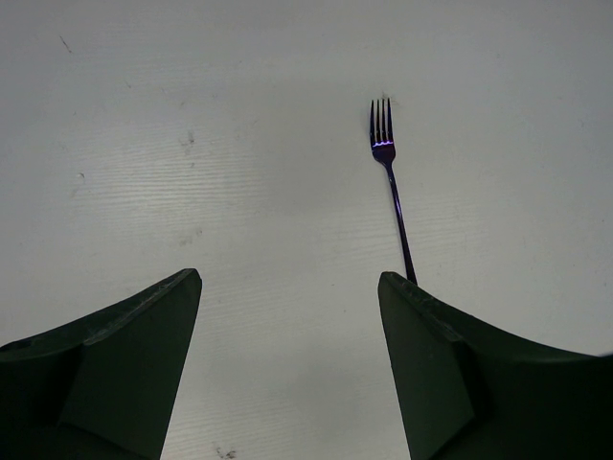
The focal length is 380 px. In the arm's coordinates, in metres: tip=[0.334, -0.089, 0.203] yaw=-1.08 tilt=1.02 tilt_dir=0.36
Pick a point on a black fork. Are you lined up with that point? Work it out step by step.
Black fork: at (381, 134)
Where the gripper would land if lowered straight down: (255, 282)
Gap right in the image: about 0.117 m
Gap up in the image: about 0.140 m
Image right, in the arm's axes = (cos(yaw), sin(yaw)) = (cos(-1.08), sin(-1.08)) = (0.471, -0.882)
Image up, in the arm's axes = (-sin(yaw), cos(yaw)) = (0.882, 0.471)
Move = gap right * image right + gap up * image up = 0.117 * (0.471, -0.882) + 0.140 * (0.882, 0.471) = (0.179, -0.037) m
Goal = tip + move = (0.334, -0.089) + (0.179, -0.037) = (0.513, -0.126) m
Distance to move = sqrt(0.179^2 + (-0.037)^2) = 0.183 m
Lined up (within 0.02 m)? 0.183 >= 0.02, so no
